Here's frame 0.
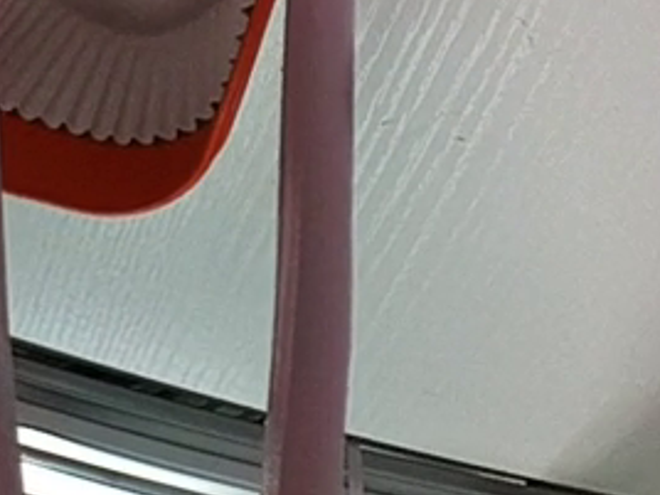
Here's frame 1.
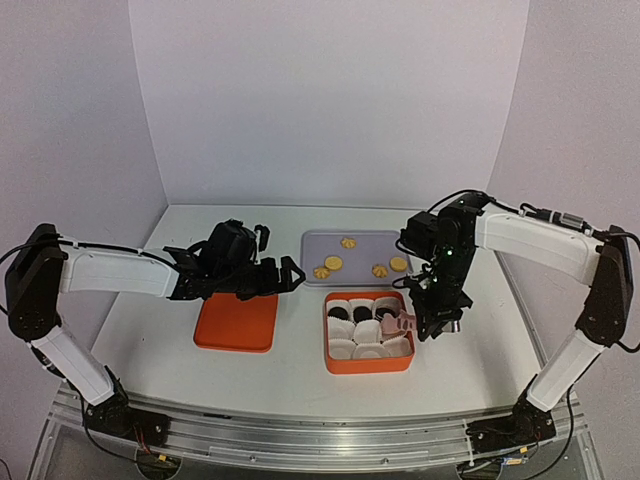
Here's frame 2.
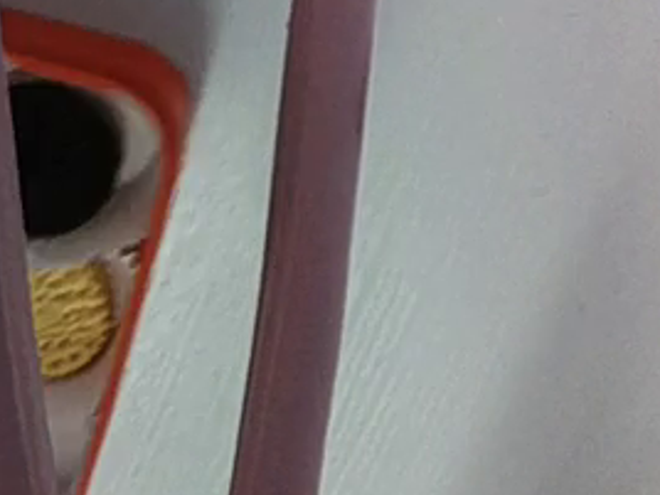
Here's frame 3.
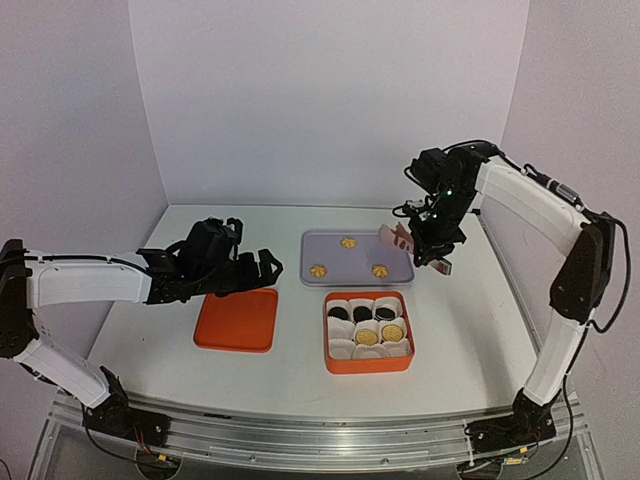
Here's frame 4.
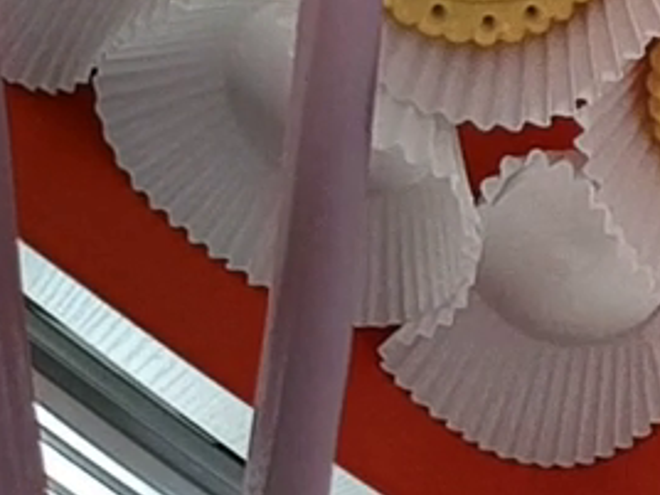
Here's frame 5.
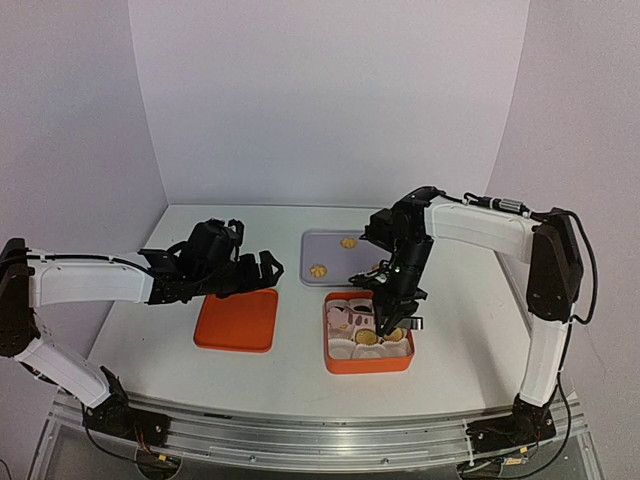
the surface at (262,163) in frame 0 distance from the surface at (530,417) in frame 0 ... 0.13 meters.
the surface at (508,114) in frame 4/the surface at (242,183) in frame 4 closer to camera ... The surface at (508,114) in frame 4.
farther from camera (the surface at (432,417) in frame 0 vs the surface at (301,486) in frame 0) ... The surface at (432,417) in frame 0.
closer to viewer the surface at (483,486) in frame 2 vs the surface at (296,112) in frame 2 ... The surface at (296,112) in frame 2.
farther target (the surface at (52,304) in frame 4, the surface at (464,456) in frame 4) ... The surface at (52,304) in frame 4.
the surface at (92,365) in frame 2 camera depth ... 0.27 meters.
